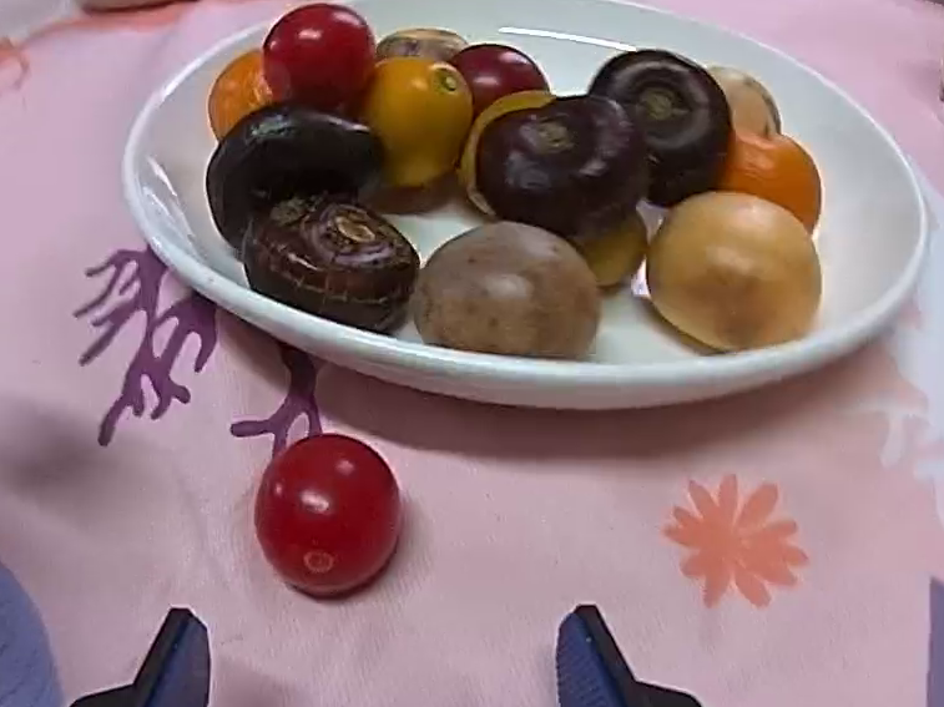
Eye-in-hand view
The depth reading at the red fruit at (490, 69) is 0.218 m.
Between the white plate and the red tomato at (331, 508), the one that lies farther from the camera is the white plate.
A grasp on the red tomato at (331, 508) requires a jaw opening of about 0.028 m.
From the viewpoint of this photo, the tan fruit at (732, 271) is 0.158 m away.
